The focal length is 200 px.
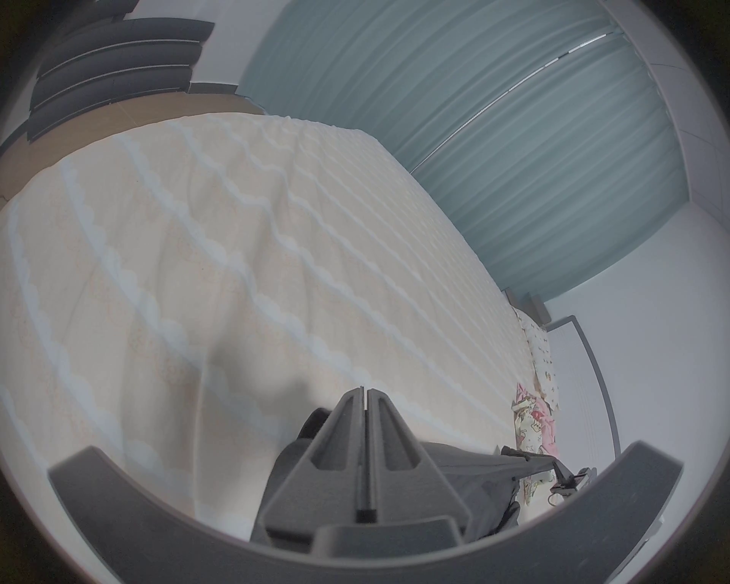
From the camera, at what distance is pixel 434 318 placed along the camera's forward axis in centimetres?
34.5

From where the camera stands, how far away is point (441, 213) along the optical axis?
0.978 m

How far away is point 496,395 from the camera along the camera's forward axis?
0.406 meters

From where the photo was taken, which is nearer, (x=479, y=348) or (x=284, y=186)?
(x=284, y=186)

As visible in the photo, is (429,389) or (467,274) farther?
(467,274)

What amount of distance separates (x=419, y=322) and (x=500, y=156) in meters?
1.394

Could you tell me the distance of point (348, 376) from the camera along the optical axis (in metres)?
0.179

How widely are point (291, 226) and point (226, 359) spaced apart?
0.164 metres

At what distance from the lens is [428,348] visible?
28.9 centimetres

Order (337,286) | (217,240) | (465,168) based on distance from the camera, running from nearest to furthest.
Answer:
(217,240) → (337,286) → (465,168)

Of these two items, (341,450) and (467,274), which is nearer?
(341,450)

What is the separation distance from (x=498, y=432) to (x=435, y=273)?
0.404 meters

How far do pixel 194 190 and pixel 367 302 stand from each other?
0.233 meters

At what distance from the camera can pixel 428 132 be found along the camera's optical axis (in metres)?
1.029

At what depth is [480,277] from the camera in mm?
867

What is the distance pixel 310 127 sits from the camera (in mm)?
423

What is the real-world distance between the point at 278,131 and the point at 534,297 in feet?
7.302

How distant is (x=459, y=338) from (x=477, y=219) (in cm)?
127.8

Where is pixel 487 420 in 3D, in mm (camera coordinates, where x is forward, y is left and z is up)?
(320, -252, -264)

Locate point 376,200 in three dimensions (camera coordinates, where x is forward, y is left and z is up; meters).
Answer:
(0.436, -0.029, 0.213)

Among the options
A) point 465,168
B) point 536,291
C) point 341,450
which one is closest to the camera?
point 341,450

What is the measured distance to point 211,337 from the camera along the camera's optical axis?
4.59 inches

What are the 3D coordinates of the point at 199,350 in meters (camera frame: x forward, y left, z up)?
(0.108, 0.113, -0.040)
